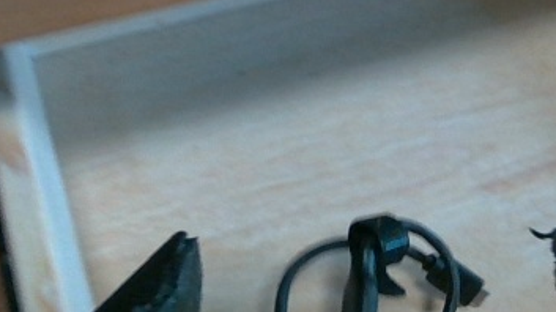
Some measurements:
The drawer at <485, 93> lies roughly 242 mm from the fingertips.
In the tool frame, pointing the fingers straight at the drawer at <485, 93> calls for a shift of 82 mm right and 78 mm down.
